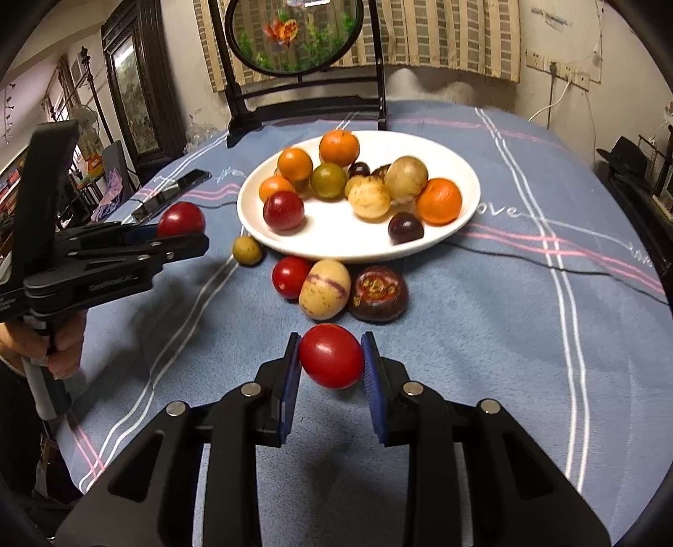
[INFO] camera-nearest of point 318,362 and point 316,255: Point 318,362.
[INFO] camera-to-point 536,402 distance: 11.0 centimetres.
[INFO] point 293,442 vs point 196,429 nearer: Point 196,429.
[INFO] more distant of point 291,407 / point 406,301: Point 406,301.
